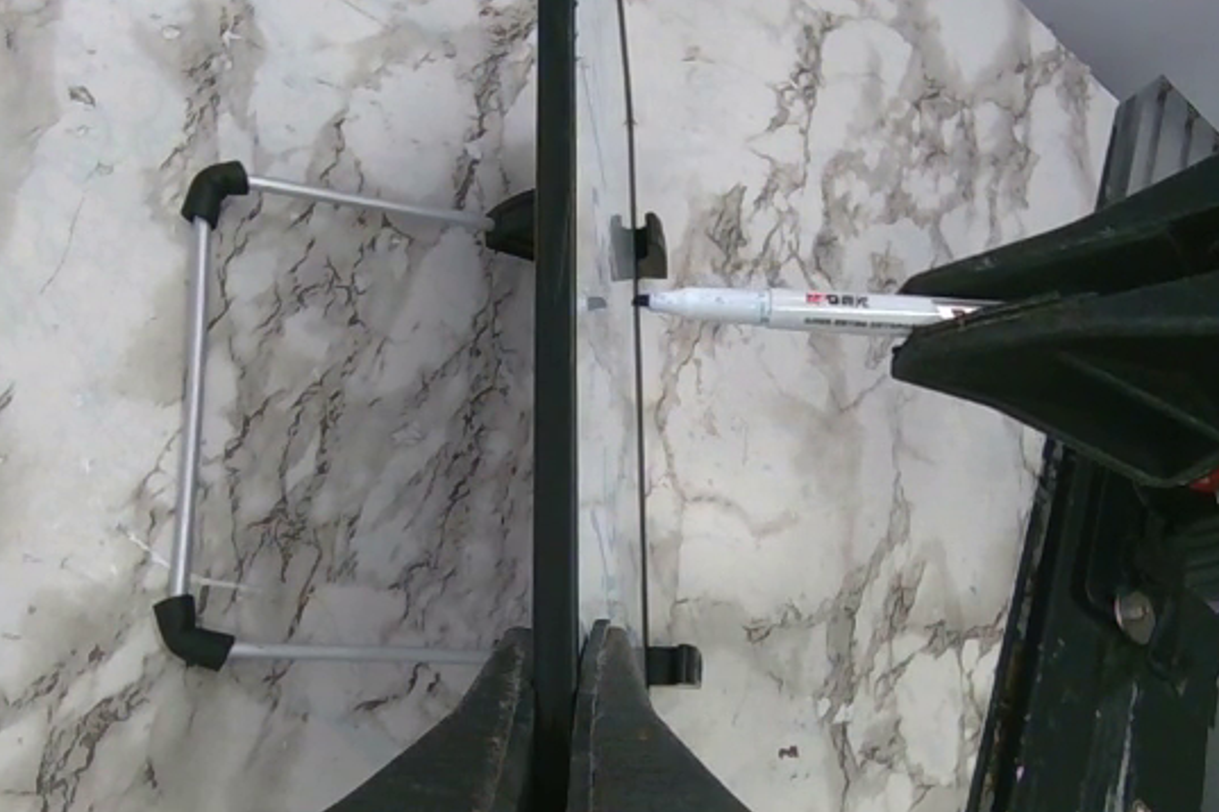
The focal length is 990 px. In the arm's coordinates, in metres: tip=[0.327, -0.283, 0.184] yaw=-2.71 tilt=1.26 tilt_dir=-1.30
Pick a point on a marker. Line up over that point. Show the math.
Marker: at (827, 311)
Spot straight below the gripper: (328, 762)
Offset right in the picture ≈ 0.079 m
Offset up in the picture ≈ 0.096 m
Picture right, in the arm's axes = (cos(yaw), sin(yaw)) = (cos(-2.71), sin(-2.71)) = (-0.908, -0.418)
Picture up, in the arm's axes = (-sin(yaw), cos(yaw)) = (0.418, -0.908)
Move = offset right × picture right + offset up × picture up = 0.079 × (-0.908, -0.418) + 0.096 × (0.418, -0.908) = (-0.032, -0.120) m
New position = tip + move = (0.327, -0.283) + (-0.032, -0.120) = (0.295, -0.403) m
Distance to move = √((-0.032)² + (-0.120)²) = 0.124 m
Lined up to begin with (within 0.02 m)? 0.124 ≥ 0.02, so no
